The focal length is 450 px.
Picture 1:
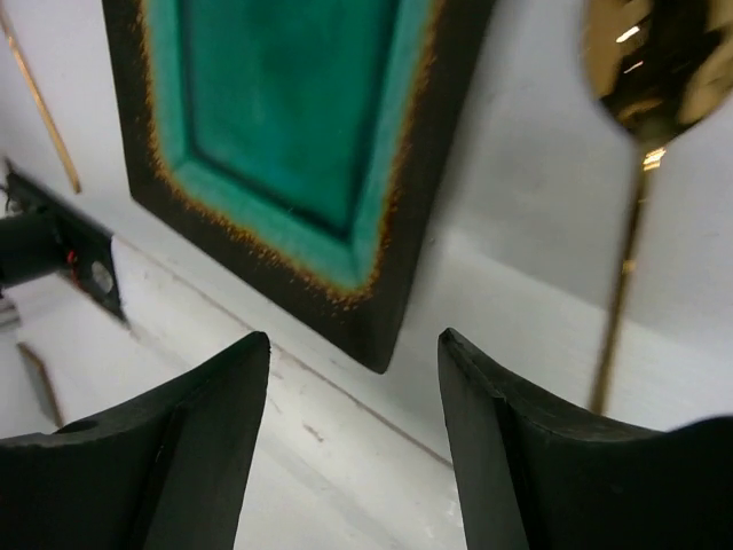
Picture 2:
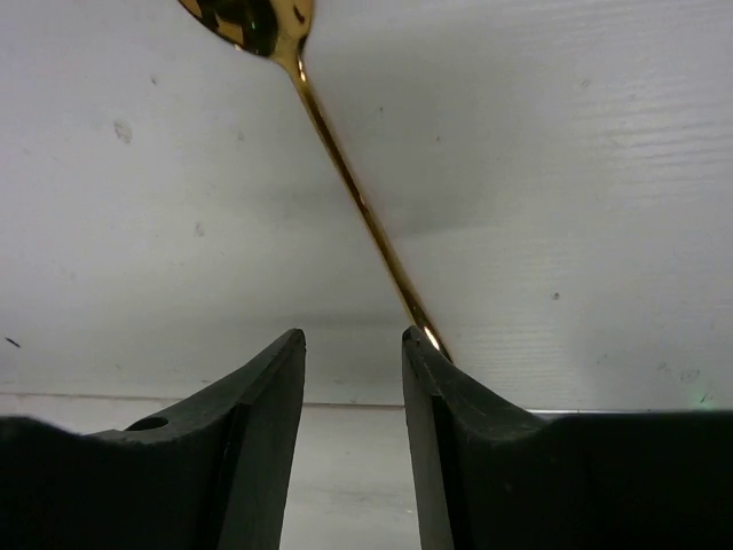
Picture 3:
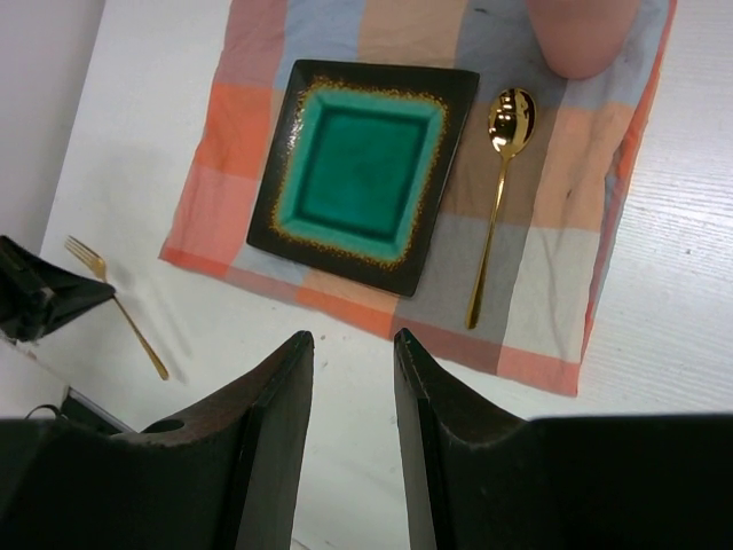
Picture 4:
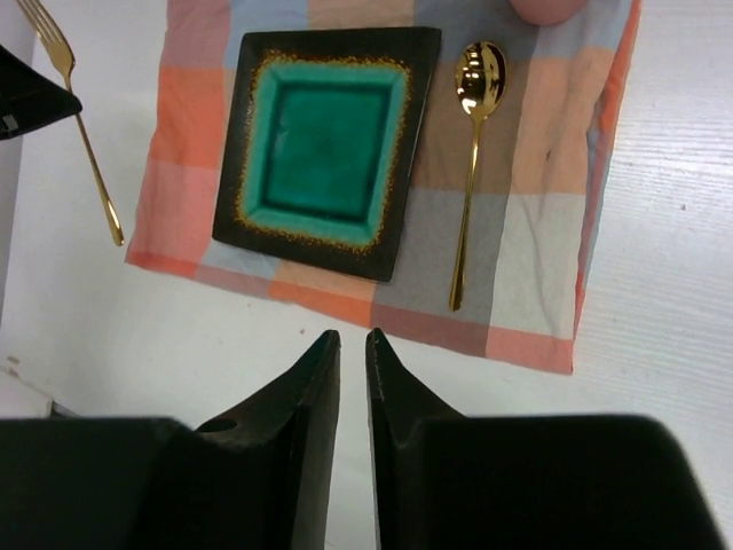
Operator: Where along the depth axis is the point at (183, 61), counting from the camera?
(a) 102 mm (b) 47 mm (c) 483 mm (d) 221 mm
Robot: c
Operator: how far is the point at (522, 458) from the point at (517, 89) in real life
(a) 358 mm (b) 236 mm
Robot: a
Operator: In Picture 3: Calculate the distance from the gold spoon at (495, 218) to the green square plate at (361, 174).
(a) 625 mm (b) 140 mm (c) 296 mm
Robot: b
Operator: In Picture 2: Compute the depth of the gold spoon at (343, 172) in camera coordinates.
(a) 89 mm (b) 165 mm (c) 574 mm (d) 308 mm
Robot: b
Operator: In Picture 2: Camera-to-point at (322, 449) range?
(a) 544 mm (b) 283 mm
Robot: b
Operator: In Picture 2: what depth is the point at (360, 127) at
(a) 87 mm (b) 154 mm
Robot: b
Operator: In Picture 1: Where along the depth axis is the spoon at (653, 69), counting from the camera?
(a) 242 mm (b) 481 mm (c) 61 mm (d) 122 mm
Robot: d
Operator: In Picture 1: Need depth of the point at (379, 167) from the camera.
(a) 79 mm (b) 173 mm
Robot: b
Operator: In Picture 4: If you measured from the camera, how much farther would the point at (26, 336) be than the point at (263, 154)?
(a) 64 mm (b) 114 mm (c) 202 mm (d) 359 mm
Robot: c
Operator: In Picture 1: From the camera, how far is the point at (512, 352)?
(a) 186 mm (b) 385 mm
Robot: a
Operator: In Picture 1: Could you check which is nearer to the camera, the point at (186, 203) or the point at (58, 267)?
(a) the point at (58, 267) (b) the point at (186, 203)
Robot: b
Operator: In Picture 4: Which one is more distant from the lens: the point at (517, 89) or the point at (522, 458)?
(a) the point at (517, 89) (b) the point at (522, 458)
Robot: a
